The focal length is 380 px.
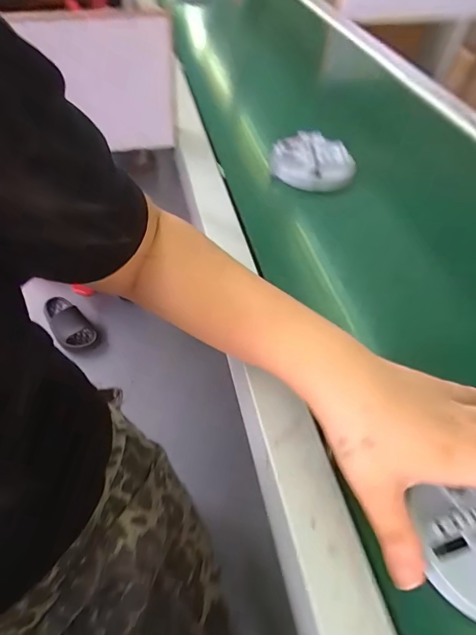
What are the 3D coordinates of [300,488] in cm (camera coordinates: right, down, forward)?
(4.0, 11.6, 24.8)

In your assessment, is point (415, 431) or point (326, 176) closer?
point (415, 431)

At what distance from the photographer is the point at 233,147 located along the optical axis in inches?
39.96

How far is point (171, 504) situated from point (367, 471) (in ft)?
0.81

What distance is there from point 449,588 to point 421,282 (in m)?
0.93

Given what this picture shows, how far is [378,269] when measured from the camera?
109.8 centimetres

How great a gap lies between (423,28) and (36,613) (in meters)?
1.48

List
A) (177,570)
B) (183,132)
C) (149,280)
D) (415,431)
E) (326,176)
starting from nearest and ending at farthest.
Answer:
(415,431) < (149,280) < (177,570) < (326,176) < (183,132)

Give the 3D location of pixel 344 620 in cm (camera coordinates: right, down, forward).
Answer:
(5.8, 17.1, 20.2)

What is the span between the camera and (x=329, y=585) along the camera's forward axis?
0.21 m

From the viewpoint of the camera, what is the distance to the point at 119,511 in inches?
13.53

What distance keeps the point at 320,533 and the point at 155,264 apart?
221mm

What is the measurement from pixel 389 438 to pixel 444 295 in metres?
0.93

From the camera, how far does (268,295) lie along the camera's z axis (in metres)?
0.27

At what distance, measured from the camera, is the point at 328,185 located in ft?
1.65

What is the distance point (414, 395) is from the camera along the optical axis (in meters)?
0.23

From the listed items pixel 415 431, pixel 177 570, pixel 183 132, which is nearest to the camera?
pixel 415 431

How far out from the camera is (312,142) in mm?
540

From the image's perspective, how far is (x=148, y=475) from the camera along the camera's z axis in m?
0.39

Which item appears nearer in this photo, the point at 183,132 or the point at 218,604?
the point at 218,604

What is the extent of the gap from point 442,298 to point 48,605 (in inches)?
41.04

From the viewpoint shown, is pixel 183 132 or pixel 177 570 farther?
pixel 183 132

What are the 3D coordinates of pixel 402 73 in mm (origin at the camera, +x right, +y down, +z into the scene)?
(292, -441, 780)
